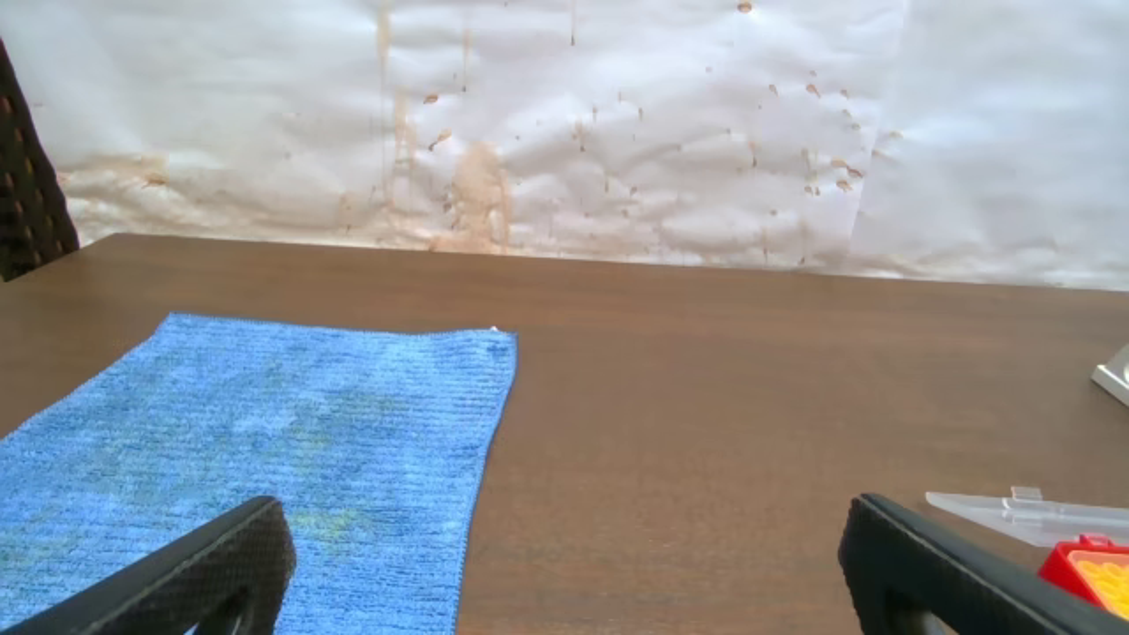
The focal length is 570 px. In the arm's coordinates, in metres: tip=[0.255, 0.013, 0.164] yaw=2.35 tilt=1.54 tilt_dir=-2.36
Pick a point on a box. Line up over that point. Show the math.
Box: at (1094, 568)
Going straight down, the gripper lands: below the image
Gap right in the image ~ 0.228 m
Gap up in the image ~ 0.109 m
Image right, in the arm's axes = (cos(yaw), sin(yaw)) = (cos(2.35), sin(2.35)) = (-0.703, 0.711)
Image up, in the arm's axes = (-sin(yaw), cos(yaw)) = (-0.711, -0.703)
Move = gap right * image right + gap up * image up = 0.228 * (-0.703, 0.711) + 0.109 * (-0.711, -0.703) = (-0.238, 0.085) m
Goal = tip + move = (0.255, 0.013) + (-0.238, 0.085) = (0.017, 0.098) m
Length of the move = sqrt((-0.238)**2 + 0.085**2) = 0.253 m
Lined up before the move (within 0.02 m)? 0.253 >= 0.02, so no
